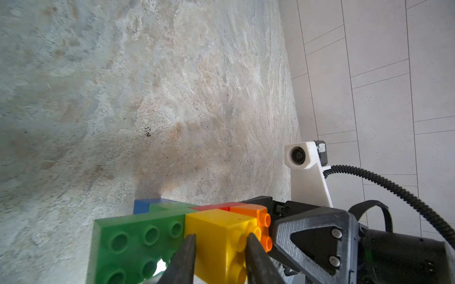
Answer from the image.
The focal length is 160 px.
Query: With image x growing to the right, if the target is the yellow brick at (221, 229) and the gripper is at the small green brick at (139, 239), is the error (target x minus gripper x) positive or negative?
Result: positive
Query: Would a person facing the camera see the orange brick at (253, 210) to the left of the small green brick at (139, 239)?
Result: yes
